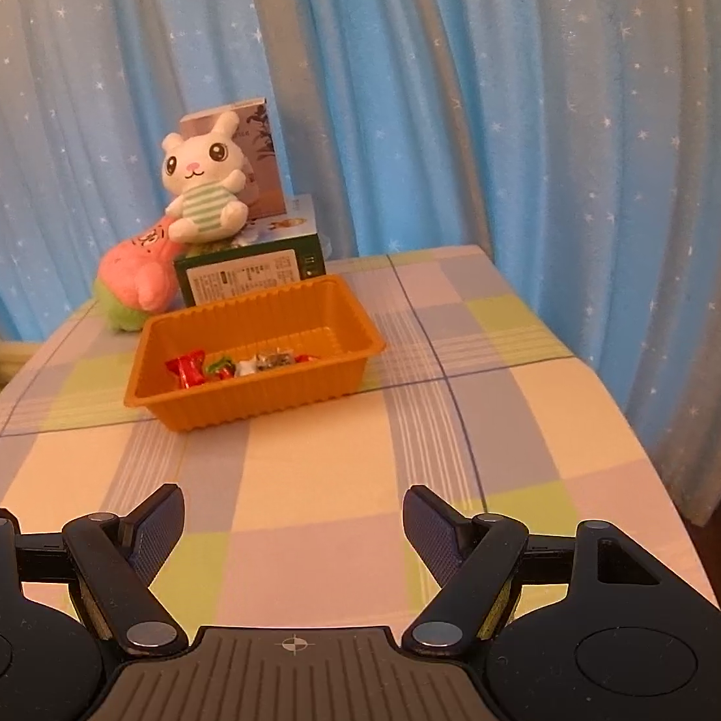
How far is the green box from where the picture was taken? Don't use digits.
six hundred forty-six millimetres
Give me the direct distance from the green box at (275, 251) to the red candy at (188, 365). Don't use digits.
one hundred ninety-six millimetres
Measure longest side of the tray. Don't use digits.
two hundred seventy-eight millimetres
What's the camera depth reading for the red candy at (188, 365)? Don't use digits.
five hundred ninety millimetres
